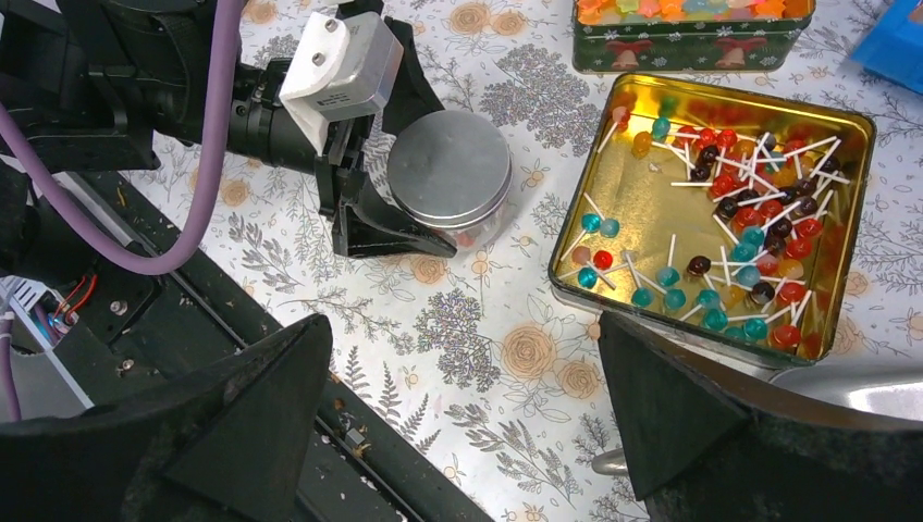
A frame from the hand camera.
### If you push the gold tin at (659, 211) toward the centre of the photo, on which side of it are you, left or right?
right

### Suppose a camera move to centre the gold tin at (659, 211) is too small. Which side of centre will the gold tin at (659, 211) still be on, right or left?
right

